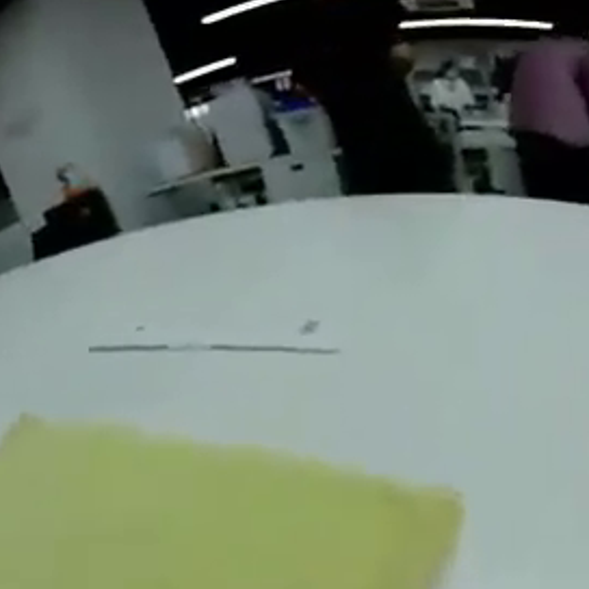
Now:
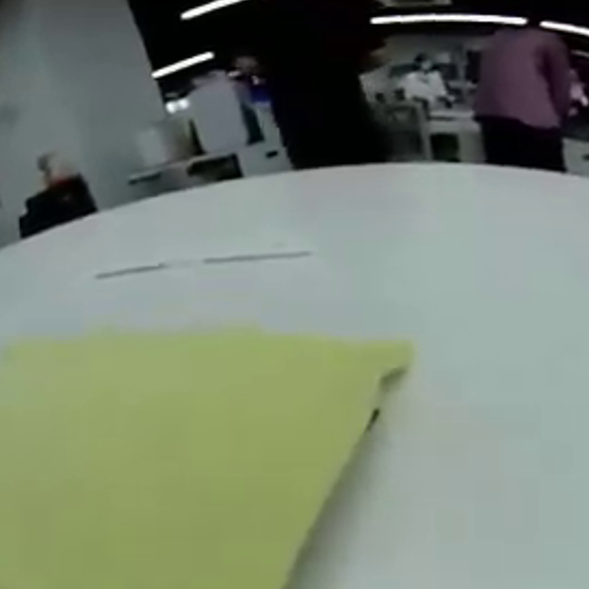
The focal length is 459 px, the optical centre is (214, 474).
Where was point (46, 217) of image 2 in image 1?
[62, 237]
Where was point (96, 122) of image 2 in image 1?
[116, 131]
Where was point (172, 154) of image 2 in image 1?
[193, 166]
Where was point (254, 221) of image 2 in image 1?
[275, 283]
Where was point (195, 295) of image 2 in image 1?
[197, 413]
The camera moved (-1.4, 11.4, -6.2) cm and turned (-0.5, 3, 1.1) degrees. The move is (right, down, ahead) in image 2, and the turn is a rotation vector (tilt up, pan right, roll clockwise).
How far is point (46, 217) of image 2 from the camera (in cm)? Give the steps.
Same point in image 1: (62, 237)
Lens distortion: too large to triangulate
Estimated depth ≈ 233.0 cm
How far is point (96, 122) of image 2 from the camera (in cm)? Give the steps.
Same point in image 1: (116, 131)
Lens distortion: too large to triangulate
Estimated depth ≈ 233.5 cm
